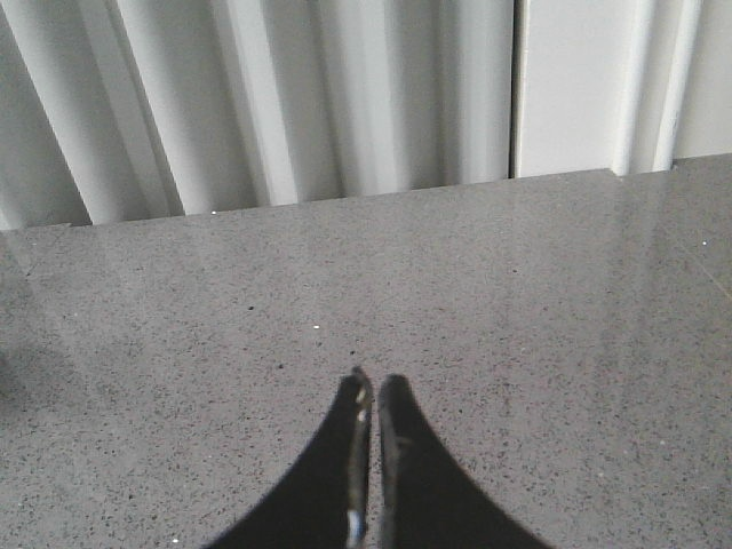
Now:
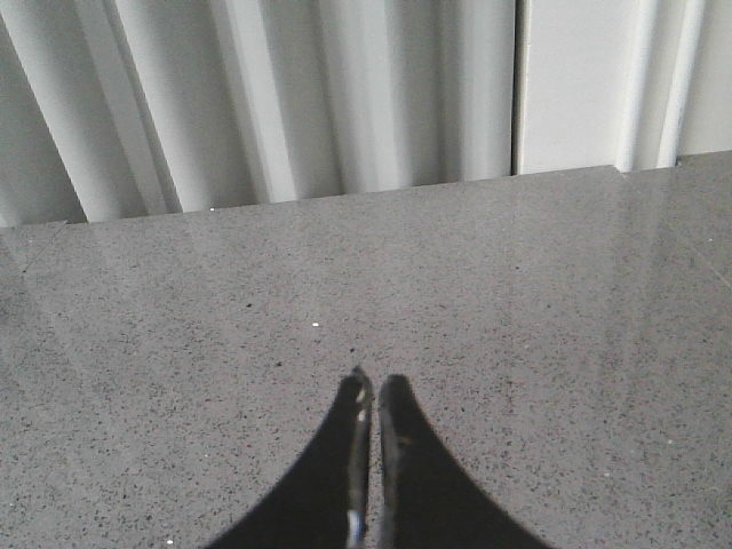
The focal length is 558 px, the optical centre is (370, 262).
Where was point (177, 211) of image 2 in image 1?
[180, 213]
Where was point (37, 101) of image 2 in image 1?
[40, 105]
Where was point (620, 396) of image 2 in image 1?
[614, 397]
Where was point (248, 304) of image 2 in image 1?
[250, 307]
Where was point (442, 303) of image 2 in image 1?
[440, 306]
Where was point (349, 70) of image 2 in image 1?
[349, 75]
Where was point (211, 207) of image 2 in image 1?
[212, 210]
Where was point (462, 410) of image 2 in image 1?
[460, 411]
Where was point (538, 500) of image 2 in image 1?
[533, 499]
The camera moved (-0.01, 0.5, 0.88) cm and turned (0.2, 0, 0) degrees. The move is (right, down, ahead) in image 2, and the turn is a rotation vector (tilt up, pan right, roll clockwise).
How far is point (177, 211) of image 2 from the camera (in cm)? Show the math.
Match in image 1: (180, 213)
Lens distortion: small
Without the rotation = (180, 213) rotated by (-0.2, 0, 0) degrees = (180, 215)
Disparity in y = 215 - 211 = 4 px, too small to triangulate
Depth ~ 72.7 cm
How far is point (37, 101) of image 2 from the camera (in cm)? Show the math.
Match in image 1: (40, 105)
Lens distortion: small
Without the rotation = (40, 105) rotated by (-0.2, 0, 0) degrees = (40, 107)
Disparity in y = 107 - 101 = 6 px, too small to triangulate
Depth ~ 64.3 cm
